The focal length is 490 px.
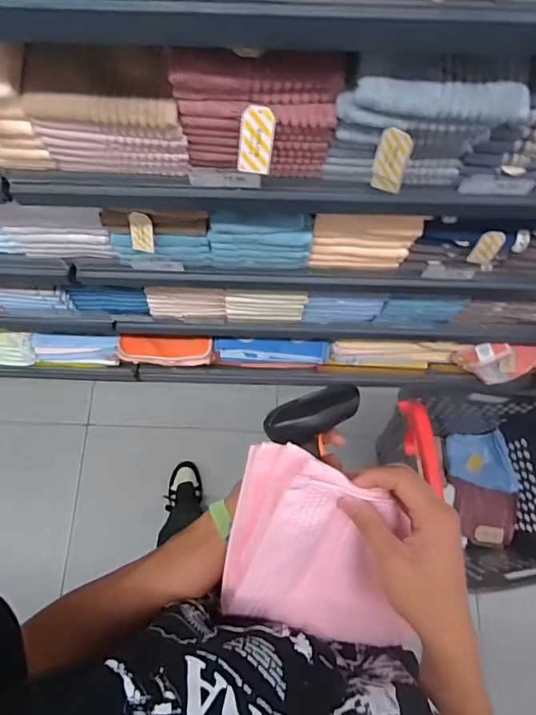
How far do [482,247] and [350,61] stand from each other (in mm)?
441

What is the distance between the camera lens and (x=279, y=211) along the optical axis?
2.649ft

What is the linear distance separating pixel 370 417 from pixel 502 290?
0.55 metres

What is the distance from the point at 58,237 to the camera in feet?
3.02

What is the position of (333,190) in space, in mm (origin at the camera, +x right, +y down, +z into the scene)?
(98, -252, 739)

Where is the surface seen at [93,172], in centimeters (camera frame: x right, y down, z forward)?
(-26.1, -27.6, 73.1)

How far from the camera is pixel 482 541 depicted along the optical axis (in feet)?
4.24

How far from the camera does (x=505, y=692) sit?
5.645 feet

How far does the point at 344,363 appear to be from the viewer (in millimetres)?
1409

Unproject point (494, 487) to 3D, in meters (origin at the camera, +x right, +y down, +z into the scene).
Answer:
(0.611, 0.350, 1.320)

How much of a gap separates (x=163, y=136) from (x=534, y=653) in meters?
1.96

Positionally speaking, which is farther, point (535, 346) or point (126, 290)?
point (535, 346)

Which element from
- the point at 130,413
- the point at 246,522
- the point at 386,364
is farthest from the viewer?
the point at 130,413

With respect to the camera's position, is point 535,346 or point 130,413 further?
point 130,413

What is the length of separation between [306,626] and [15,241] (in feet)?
2.82

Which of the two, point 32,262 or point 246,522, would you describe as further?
point 32,262

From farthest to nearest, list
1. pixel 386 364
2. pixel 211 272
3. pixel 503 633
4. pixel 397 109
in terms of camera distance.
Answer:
pixel 503 633
pixel 386 364
pixel 211 272
pixel 397 109

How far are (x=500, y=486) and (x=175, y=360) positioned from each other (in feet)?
3.11

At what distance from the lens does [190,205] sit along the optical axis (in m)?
0.80

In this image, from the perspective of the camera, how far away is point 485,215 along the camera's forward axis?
0.78 meters

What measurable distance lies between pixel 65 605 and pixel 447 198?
0.71 meters

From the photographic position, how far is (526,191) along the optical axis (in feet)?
2.34

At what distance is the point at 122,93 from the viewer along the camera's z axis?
0.60 m
